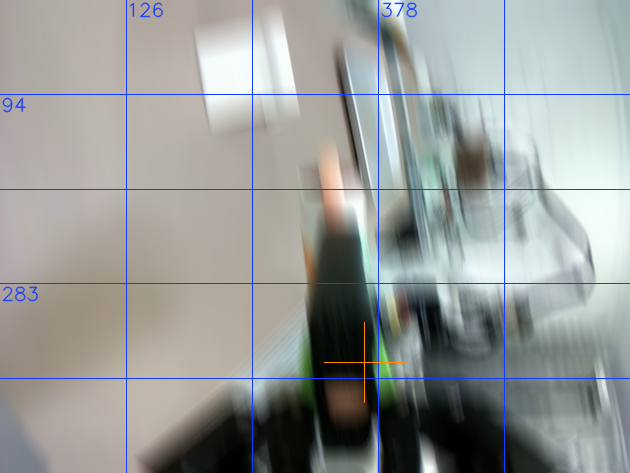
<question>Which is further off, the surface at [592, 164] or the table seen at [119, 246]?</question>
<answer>surface at [592, 164]</answer>
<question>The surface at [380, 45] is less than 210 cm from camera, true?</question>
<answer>yes</answer>
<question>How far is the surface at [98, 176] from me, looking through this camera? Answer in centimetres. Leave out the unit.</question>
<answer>28.7</answer>
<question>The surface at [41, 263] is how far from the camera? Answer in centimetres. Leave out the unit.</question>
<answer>23.6</answer>
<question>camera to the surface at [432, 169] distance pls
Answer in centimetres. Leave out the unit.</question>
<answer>240.3</answer>
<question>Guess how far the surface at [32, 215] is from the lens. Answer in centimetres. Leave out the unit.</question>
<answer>22.9</answer>
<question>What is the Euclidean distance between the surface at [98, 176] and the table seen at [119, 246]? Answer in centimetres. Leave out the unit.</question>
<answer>7.1</answer>
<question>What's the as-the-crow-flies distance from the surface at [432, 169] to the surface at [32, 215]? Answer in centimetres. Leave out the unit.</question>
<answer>246.9</answer>
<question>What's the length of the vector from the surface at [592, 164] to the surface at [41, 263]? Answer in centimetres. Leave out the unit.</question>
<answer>396.7</answer>
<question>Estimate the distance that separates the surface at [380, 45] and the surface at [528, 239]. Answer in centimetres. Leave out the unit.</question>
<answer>310.1</answer>
